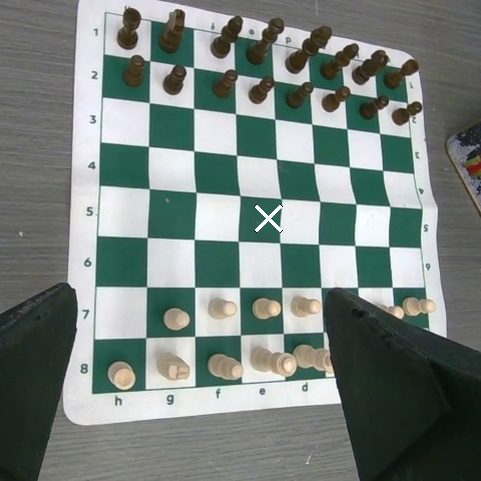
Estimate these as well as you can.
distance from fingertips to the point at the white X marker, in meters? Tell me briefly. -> roughly 0.220 metres
